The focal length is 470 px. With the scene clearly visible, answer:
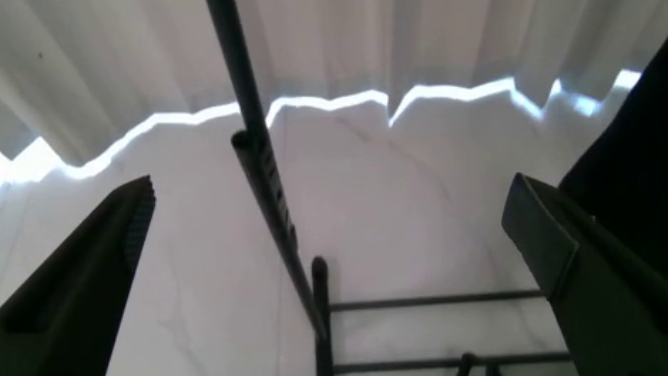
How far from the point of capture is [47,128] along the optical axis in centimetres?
121.3

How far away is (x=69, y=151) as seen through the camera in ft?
4.236

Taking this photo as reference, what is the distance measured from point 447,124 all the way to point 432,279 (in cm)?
48.5

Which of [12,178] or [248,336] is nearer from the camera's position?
[248,336]

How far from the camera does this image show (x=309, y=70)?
139.8 cm

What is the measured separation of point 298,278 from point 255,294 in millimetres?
434

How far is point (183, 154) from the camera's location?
1.368m

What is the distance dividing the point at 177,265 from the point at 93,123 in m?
0.510

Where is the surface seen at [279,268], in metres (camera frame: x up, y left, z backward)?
(-0.205, 0.137, -1.165)

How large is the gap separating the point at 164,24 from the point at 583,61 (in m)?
1.118

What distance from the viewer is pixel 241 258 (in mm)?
1183

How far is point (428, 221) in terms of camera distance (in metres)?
1.222

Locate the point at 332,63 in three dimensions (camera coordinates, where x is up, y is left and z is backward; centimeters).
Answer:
(36.7, 0.5, -138.1)

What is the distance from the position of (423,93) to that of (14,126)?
3.955 feet

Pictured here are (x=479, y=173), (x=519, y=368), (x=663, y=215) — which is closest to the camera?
(x=663, y=215)

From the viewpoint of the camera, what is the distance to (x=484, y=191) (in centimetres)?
126.0

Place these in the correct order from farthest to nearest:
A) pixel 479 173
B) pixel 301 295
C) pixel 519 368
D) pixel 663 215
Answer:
pixel 479 173 → pixel 519 368 → pixel 301 295 → pixel 663 215

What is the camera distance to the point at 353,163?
1.331m

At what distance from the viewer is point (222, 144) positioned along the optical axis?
1.378m

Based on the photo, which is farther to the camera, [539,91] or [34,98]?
[539,91]

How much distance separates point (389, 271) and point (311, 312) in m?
0.328

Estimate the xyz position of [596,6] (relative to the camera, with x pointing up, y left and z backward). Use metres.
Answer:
(0.451, -0.648, -1.210)
